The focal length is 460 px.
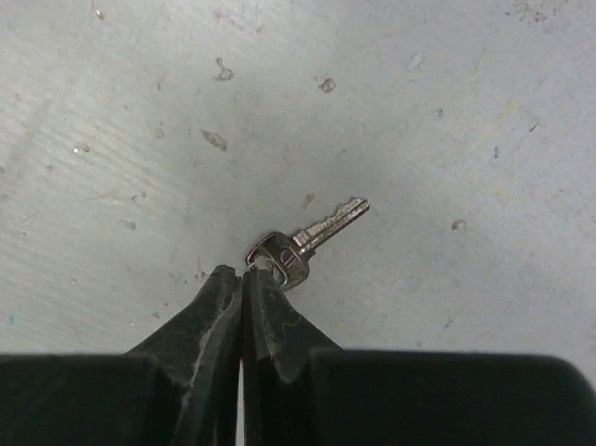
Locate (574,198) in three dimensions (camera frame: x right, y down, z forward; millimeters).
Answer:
(111, -10, 197)

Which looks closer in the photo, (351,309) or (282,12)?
(282,12)

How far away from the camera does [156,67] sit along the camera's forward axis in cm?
15.5

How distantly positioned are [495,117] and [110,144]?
14.3 cm

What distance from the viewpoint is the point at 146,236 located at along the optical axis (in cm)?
17.3

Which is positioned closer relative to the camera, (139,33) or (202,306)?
(202,306)

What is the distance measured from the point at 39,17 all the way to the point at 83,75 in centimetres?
2.2

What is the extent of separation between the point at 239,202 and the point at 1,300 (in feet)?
0.336

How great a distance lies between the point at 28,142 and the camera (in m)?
0.155

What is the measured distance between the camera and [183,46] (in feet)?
0.507

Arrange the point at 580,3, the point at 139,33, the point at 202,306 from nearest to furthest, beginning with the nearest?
the point at 202,306 < the point at 139,33 < the point at 580,3

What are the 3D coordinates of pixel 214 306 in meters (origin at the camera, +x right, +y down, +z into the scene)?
(-0.019, 0.019, 0.102)

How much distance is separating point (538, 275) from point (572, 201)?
33 millimetres

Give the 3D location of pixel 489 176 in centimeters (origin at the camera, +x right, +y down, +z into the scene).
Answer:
(7.4, -1.8, 18.8)

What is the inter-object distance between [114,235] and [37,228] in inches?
1.13

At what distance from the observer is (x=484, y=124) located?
0.594 feet

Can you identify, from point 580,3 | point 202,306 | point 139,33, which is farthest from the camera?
point 580,3

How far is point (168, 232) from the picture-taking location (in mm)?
174

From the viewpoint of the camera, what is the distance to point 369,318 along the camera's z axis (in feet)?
0.656

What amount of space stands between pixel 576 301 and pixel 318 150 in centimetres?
13.5

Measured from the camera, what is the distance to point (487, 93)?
0.177 metres

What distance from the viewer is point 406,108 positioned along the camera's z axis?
174 millimetres

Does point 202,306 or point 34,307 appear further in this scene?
point 34,307
